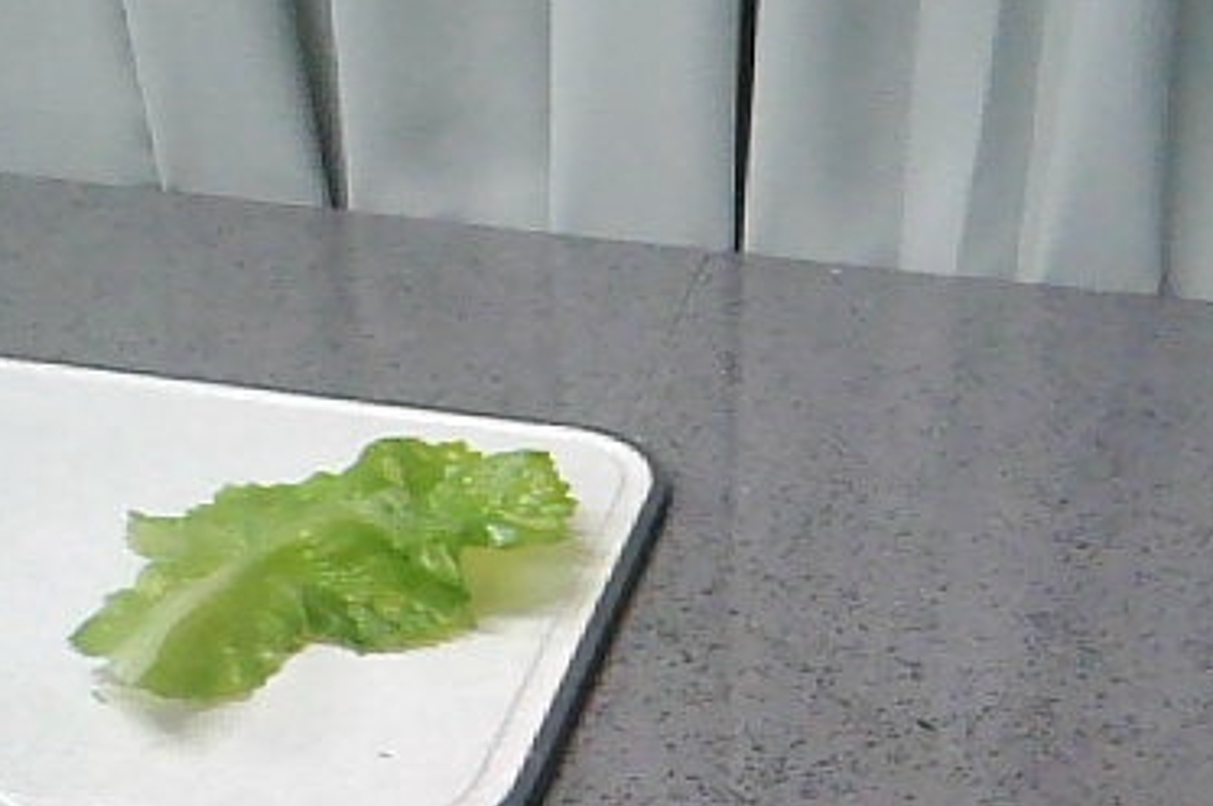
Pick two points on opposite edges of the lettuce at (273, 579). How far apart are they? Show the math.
Real size ≈ 14.7 cm
Edge pixels: (69, 637), (570, 496)
Size in the image = sqrt((570 - 69)^2 + (637 - 496)^2) = 520 px
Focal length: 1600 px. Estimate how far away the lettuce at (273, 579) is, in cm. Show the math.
Distance from the camera = focal length * real size / size in the image = 1600 * 14.7 / 520 = 45.2 cm
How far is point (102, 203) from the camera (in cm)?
76.6
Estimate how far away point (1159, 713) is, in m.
0.475
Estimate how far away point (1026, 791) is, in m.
0.440
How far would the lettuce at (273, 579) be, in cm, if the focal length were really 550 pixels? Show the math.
Distance from the camera = focal length * real size / size in the image = 550 * 14.7 / 520 = 15.5 cm
